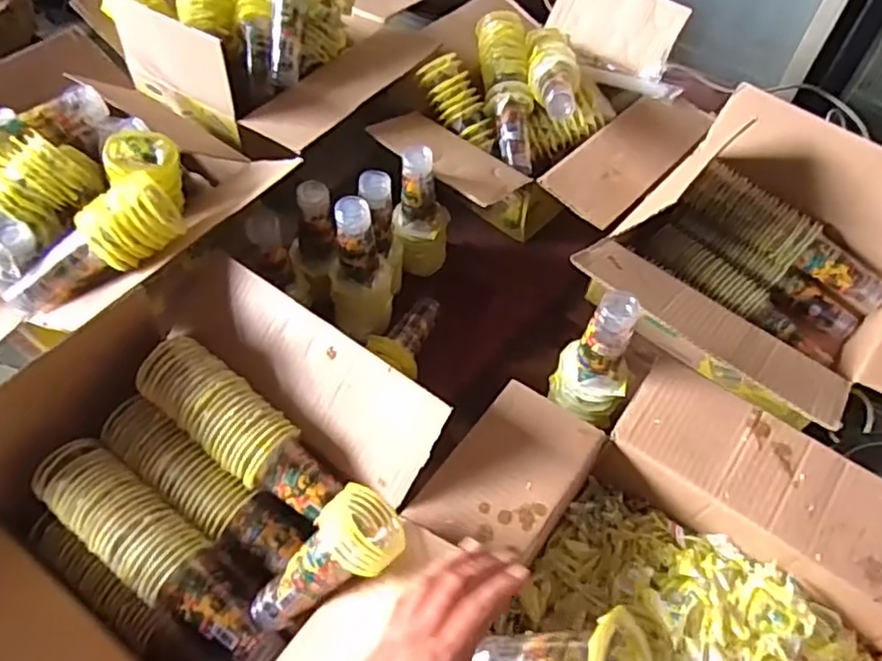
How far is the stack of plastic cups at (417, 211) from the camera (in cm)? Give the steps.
Opposite edges: (428, 146), (414, 275)
Actual size ≈ 18.4 cm
Size in pixels = √((428 - 414)² + (275 - 146)²) = 130 px
Focal length ≈ 650 px
Distance from the camera = focal length · actual size / size in pixels = 650 · 18.4 / 130 = 92.0 cm
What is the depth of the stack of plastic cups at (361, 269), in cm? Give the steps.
Opposite edges: (352, 195), (363, 343)
Actual size ≈ 19.0 cm
Size in pixels = √((363 - 352)² + (343 - 195)²) = 148 px
Distance from the camera = focal length · actual size / size in pixels = 650 · 19.0 / 148 = 83.4 cm
